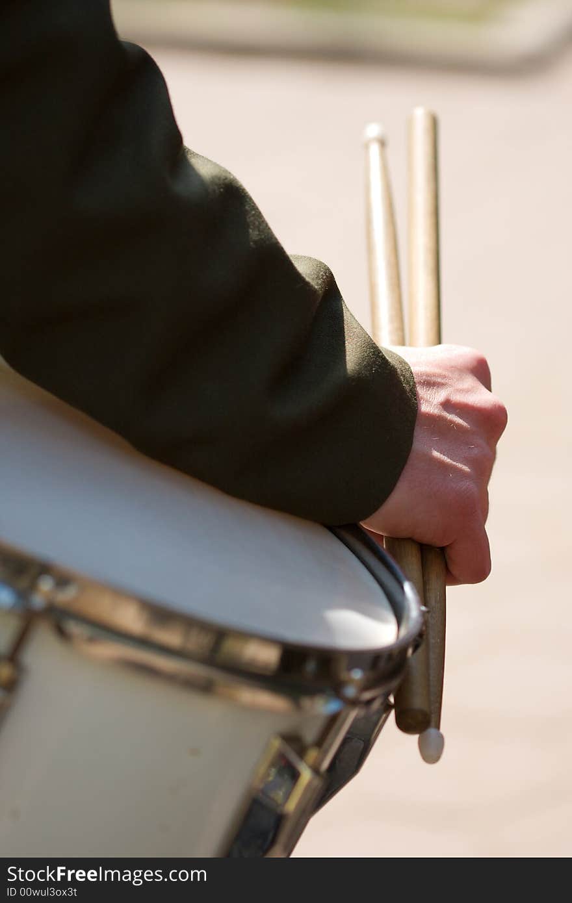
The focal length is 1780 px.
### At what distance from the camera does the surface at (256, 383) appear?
It's about 84.9 centimeters away.

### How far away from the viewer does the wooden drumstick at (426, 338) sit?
The wooden drumstick at (426, 338) sits about 104.6 centimeters away.

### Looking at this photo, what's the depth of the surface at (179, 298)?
About 83.3 centimeters.

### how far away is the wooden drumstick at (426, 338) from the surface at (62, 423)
About 26.4 centimeters apart.

